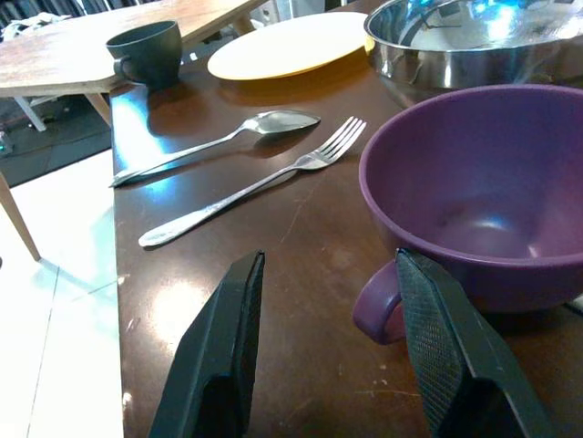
Operator: From where this photo was taken, how far away is the spot at column 334, row 129? Reply in plain English.
Robot: The estimated depth of the spot at column 334, row 129 from the camera is 30.2 cm.
Operator: At what distance from the camera does the spot at column 304, row 346 appear? Reply in plain English.
Robot: In camera coordinates, the spot at column 304, row 346 has a depth of 16.8 cm.
Operator: delta depth the spot at column 135, row 76 vs the spot at column 457, row 205? Reply in plain English.
Robot: The front-to-back separation from the spot at column 457, row 205 back to the spot at column 135, row 76 is 30.1 cm.
Operator: closer to camera: the spot at column 175, row 391 or the spot at column 339, row 219? Reply in plain English.
Robot: Depth-wise, of the spot at column 175, row 391 and the spot at column 339, row 219, the nearer is the spot at column 175, row 391.
Operator: If I'm looking through this camera, how far away is the spot at column 250, row 375? Reply in plain English.
Robot: Measured from the camera, the spot at column 250, row 375 is 8.2 cm away.
